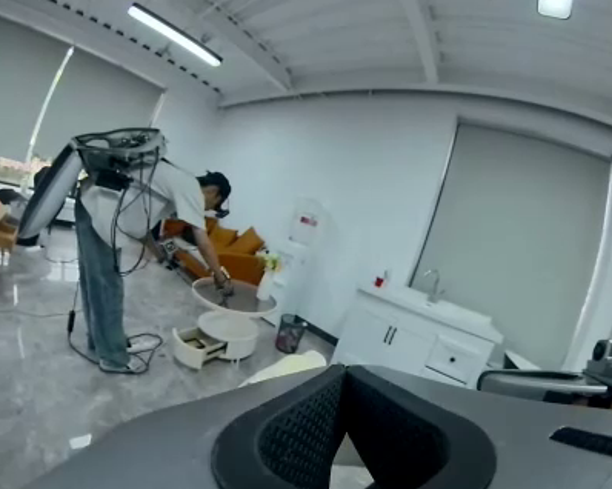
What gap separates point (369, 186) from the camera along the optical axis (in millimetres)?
2205

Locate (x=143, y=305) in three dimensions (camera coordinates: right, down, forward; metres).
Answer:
(-1.405, 0.505, 1.801)

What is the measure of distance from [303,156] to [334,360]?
88.88 inches

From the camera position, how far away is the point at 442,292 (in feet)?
5.681

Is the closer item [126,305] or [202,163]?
[126,305]

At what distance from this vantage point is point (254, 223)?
3.037 meters

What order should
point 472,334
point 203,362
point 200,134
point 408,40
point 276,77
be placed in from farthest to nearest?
point 200,134 > point 276,77 > point 408,40 > point 203,362 > point 472,334

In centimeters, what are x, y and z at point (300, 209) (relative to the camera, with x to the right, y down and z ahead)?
(-5.5, -33.8, 226.1)

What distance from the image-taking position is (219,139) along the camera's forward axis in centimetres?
393.0

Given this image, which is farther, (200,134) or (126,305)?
(200,134)

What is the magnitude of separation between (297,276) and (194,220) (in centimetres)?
130.8

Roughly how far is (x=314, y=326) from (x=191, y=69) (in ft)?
14.294

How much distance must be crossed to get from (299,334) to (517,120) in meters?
2.723

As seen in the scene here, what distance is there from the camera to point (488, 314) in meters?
1.525

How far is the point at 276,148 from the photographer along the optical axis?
3032 millimetres

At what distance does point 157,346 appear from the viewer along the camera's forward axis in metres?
1.374

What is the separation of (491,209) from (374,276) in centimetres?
120.9

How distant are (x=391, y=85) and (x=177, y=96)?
11.600 ft

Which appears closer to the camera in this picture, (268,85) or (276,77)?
(276,77)

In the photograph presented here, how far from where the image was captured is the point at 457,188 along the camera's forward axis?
1.804 m

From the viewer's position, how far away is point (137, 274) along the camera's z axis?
2320 millimetres

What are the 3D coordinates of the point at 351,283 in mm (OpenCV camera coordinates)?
(429, 376, 2165)

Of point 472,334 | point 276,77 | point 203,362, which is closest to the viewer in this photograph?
point 472,334
